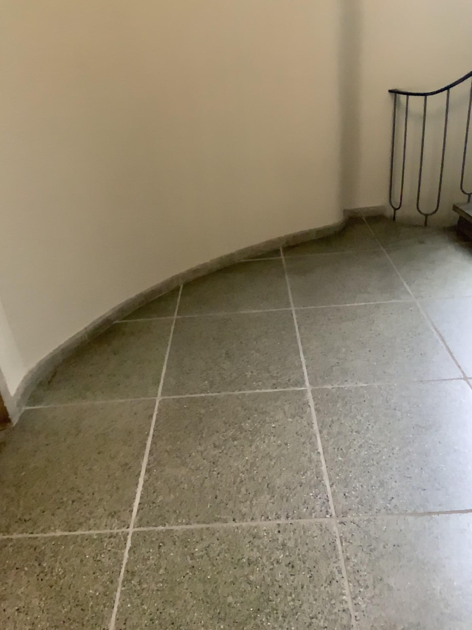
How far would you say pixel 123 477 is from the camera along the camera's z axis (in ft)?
6.39

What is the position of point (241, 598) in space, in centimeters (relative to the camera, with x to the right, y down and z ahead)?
(2, 83, 151)

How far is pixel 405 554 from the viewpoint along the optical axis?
159cm

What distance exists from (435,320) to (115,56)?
2097mm

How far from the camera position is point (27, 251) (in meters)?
2.41

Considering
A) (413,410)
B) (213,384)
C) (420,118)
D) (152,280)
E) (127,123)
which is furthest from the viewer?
(420,118)

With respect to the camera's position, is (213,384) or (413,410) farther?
(213,384)

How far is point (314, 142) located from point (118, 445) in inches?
94.8

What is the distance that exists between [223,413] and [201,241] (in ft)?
4.90

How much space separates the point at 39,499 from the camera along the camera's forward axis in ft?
6.23

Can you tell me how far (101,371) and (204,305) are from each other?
774mm

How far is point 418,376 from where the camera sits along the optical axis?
2.33 meters

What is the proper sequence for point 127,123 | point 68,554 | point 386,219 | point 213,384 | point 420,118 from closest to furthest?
1. point 68,554
2. point 213,384
3. point 127,123
4. point 420,118
5. point 386,219

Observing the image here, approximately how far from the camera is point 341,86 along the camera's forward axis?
143 inches

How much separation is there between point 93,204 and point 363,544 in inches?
80.0

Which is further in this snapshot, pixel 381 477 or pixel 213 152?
pixel 213 152

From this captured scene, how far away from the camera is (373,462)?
191cm

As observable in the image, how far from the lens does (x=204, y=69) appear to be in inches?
118

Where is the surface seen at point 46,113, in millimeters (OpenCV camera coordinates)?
(-856, -885, 2391)

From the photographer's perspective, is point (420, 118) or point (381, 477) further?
point (420, 118)

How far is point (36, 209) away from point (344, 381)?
5.28 feet

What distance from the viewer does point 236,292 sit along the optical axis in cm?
320

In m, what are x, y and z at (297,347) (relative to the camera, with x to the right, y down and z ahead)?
(0.31, 0.19, 2.62)
